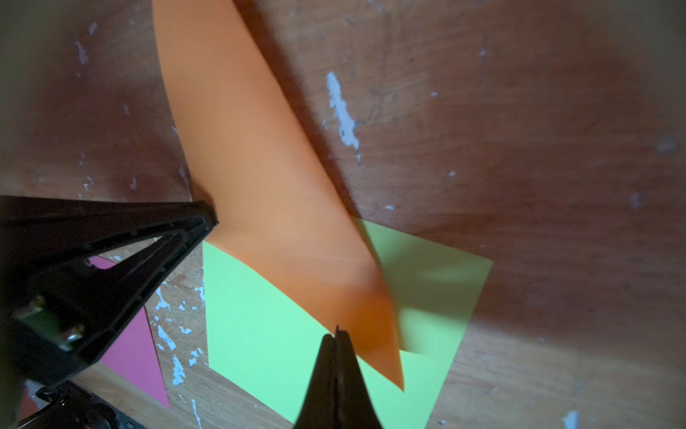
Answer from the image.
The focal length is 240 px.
(1) From this vantage point, how far off is the spot at pixel column 458, row 304, in centimetres? Format: JSON
Solution: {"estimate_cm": 9.6}
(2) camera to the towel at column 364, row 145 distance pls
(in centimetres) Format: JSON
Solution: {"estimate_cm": null}
(3) what depth is the green paper at column 260, row 315 at
(in centimetres) Format: JSON
Solution: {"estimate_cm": 14.6}
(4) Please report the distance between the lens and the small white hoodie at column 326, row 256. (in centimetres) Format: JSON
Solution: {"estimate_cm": null}
(5) How much distance lies between the spot at pixel column 400, row 306 and the spot at pixel column 503, row 250, point to point, in centimetres? Format: JSON
Solution: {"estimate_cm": 4.6}
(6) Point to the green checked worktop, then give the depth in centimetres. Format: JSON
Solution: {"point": null, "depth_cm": null}
